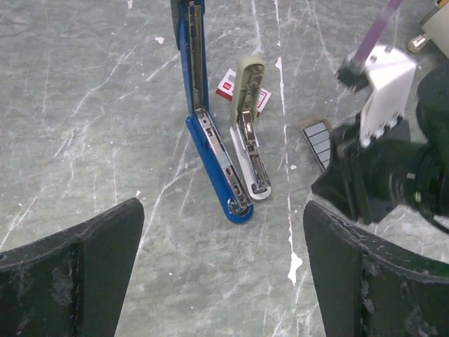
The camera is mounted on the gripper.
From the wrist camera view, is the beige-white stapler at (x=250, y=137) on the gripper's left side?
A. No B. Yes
A
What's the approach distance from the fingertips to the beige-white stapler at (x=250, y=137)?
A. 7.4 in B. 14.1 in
A
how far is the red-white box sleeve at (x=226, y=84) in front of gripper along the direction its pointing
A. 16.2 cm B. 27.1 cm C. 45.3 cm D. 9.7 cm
B
